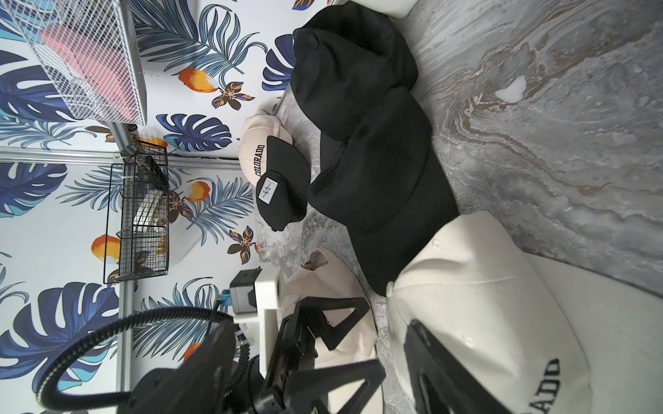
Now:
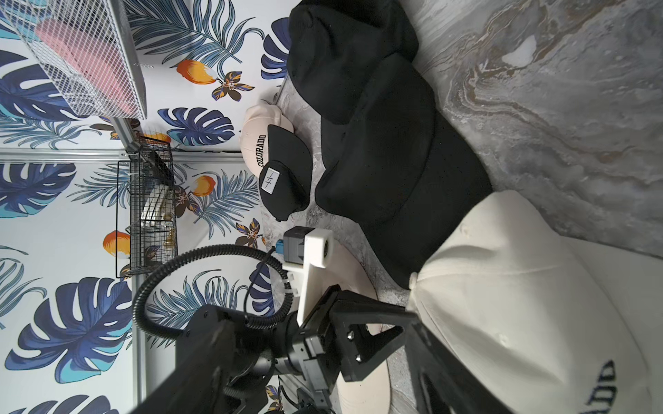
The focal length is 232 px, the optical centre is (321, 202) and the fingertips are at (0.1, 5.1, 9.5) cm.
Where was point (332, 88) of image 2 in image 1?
[335, 108]
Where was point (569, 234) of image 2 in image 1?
[555, 258]
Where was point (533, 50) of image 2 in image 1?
[523, 89]
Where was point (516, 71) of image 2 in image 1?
[507, 106]
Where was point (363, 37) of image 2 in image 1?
[366, 63]
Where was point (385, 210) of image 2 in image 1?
[373, 227]
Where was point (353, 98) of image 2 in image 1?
[353, 118]
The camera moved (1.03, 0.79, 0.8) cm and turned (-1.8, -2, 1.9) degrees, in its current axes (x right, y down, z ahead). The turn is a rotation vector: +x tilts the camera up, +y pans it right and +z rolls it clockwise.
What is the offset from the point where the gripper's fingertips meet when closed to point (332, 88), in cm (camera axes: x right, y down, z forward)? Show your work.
In image 1: (335, 108)
Lens distortion: small, but non-square pixels can throw off triangulation
Estimated depth ≈ 28.2 cm
Right of the camera ≈ 1.4 cm
Down from the camera ≈ -12.9 cm
From the fingertips = (right, down, depth) - fingertips = (1.4, -12.9, 28.2) - (0.1, 5.1, 9.5) = (1.3, -18.0, 18.7) cm
Between the fingers? no
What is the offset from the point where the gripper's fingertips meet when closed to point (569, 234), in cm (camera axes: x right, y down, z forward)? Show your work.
In image 1: (555, 258)
Lens distortion: small, but non-square pixels can throw off triangulation
Estimated depth ≈ 16.4 cm
Right of the camera ≈ 17.6 cm
Down from the camera ≈ 2.1 cm
From the fingertips = (right, down, depth) - fingertips = (17.6, 2.1, 16.4) - (0.1, 5.1, 9.5) = (17.5, -3.0, 6.9) cm
Between the fingers? no
